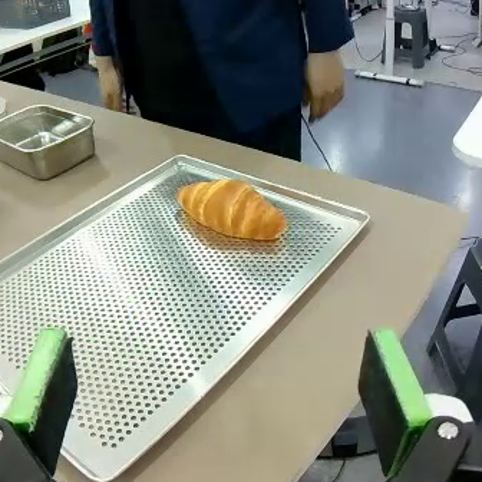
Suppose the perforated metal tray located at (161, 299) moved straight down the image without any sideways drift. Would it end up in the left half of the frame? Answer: yes
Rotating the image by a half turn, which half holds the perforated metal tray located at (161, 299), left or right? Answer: right
